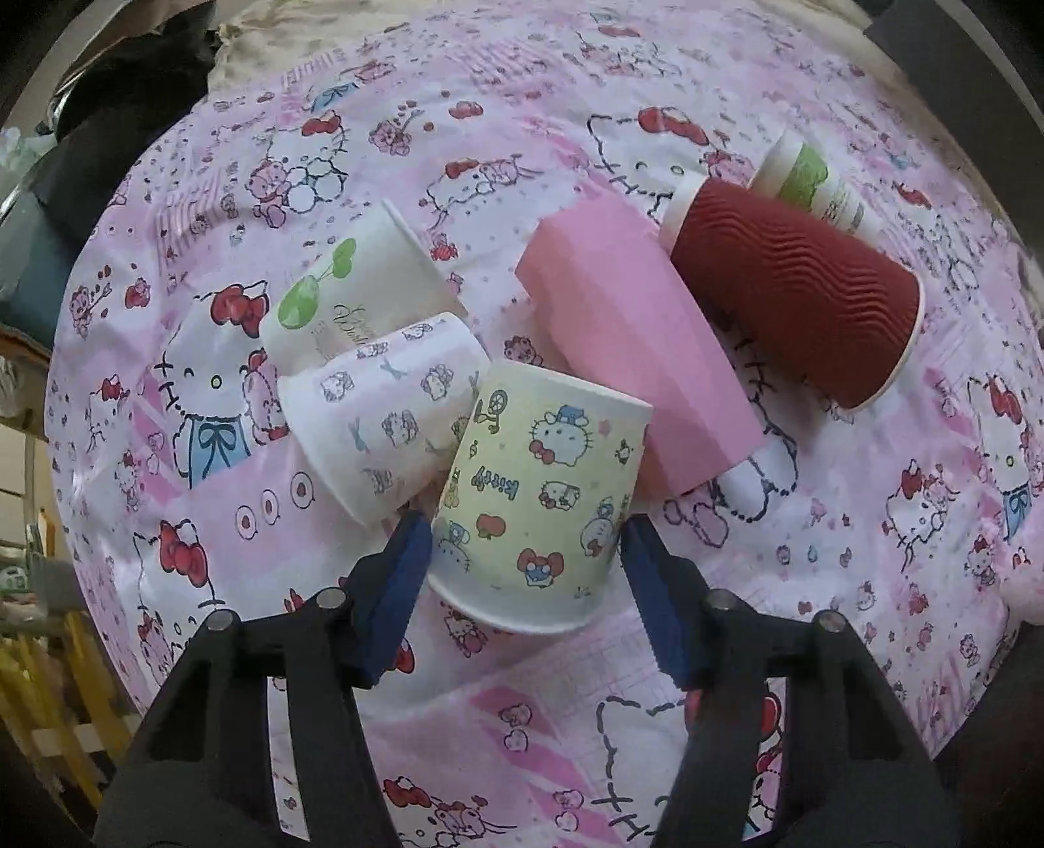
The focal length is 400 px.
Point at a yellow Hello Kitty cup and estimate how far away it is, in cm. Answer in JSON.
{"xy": [538, 493], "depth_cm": 9.8}
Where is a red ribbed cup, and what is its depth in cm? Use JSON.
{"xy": [828, 304], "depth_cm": 12.9}
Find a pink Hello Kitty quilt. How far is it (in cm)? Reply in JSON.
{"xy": [588, 711], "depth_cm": 14.1}
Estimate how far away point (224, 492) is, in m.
0.17
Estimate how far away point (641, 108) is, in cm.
23.6
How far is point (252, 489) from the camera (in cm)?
17.5
